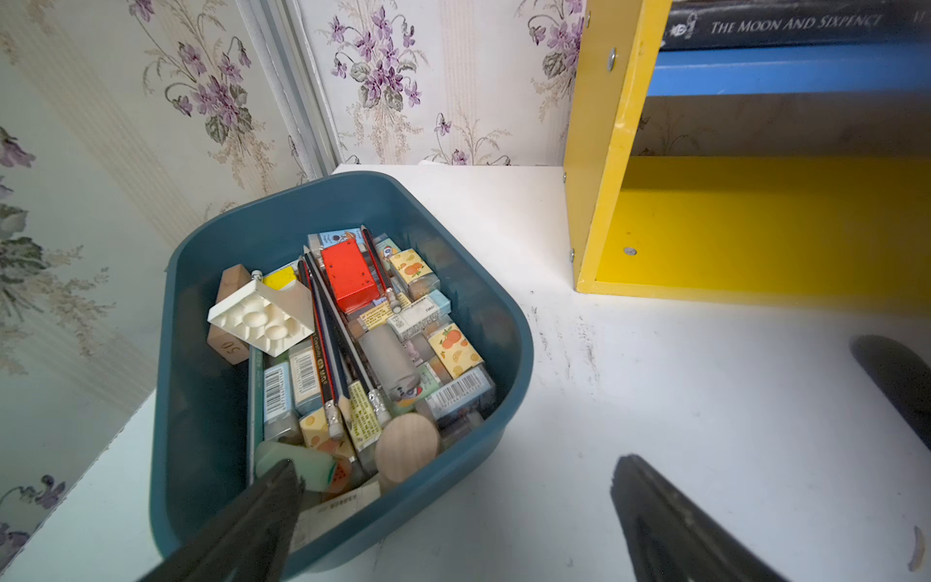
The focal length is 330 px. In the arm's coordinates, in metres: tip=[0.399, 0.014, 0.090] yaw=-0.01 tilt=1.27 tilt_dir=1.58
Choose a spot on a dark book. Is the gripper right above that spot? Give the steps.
Dark book: pixel (706, 23)
Going straight down, the gripper lands at: (470, 539)
Offset right in the image: about 0.120 m
Offset up in the image: about 0.159 m
Image right, in the arm's axes = (cos(yaw), sin(yaw)) = (cos(-0.01), sin(-0.01)) = (1.000, -0.010)
Image up, in the arm's axes = (-sin(yaw), cos(yaw)) = (0.010, 1.000)
Move = offset right * image right + offset up * image up = 0.120 * (1.000, -0.010) + 0.159 * (0.010, 1.000) = (0.122, 0.158) m
Goal = tip + move = (0.399, 0.014) + (0.122, 0.158) = (0.521, 0.172) m
Length of the move = sqrt(0.122^2 + 0.158^2) = 0.200 m
Lined up (within 0.02 m)? 0.200 >= 0.02, so no
